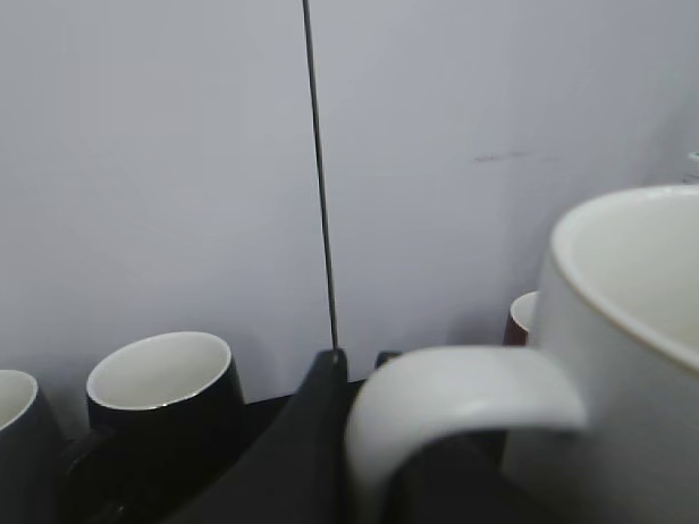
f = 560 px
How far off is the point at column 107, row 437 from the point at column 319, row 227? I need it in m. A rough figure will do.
roughly 0.19 meters
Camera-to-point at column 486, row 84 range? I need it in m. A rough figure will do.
roughly 0.39 meters
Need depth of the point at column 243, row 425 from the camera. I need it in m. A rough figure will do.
roughly 0.36 meters
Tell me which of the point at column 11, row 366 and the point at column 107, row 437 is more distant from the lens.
the point at column 11, row 366
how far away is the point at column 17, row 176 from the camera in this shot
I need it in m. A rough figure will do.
roughly 0.35 meters
